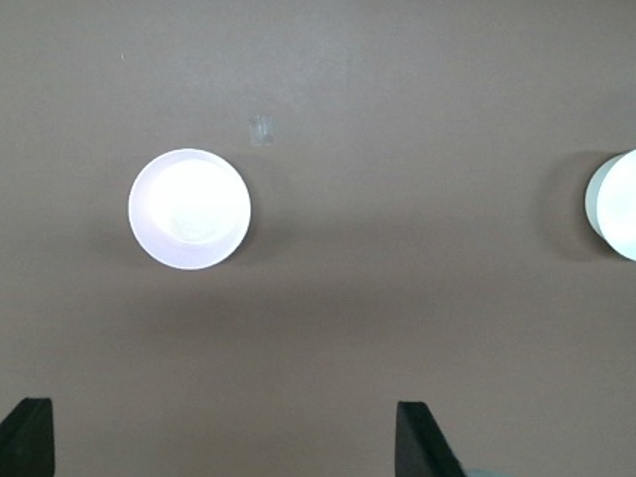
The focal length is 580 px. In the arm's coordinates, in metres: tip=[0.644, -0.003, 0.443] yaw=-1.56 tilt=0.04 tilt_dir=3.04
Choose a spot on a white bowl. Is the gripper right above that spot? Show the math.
White bowl: pixel (188, 197)
Where the gripper would land: (256, 195)
Offset right in the picture ≈ -0.071 m
Offset up in the picture ≈ 0.001 m
Picture right, in the arm's axes = (cos(yaw), sin(yaw)) = (cos(-1.56), sin(-1.56)) = (0.011, -1.000)
Picture up, in the arm's axes = (-sin(yaw), cos(yaw)) = (1.000, 0.011)
Move = offset right * picture right + offset up * picture up = -0.071 * (0.011, -1.000) + 0.001 * (1.000, 0.011) = (0.000, 0.071) m
Goal = tip + move = (0.644, -0.003) + (0.000, 0.071) = (0.644, 0.068) m
Length of the move = sqrt(0.000^2 + 0.071^2) = 0.071 m
Lined up (within 0.02 m)? 0.071 >= 0.02, so no
